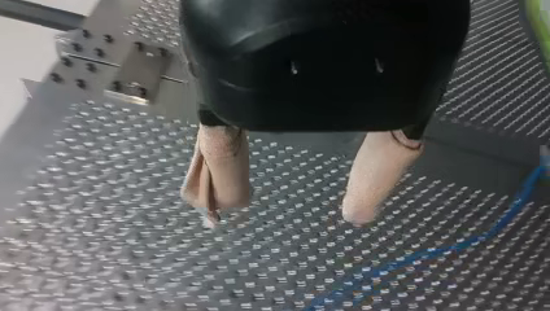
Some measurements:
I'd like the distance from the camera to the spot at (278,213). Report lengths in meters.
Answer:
Approximately 0.433 meters
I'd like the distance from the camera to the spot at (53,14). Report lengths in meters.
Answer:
Approximately 0.575 meters
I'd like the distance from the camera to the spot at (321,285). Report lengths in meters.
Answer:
Approximately 0.397 meters
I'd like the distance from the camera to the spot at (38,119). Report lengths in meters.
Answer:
Approximately 0.432 meters
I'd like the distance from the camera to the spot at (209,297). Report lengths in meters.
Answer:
Approximately 0.365 meters
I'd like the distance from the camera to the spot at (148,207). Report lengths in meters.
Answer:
Approximately 0.402 meters
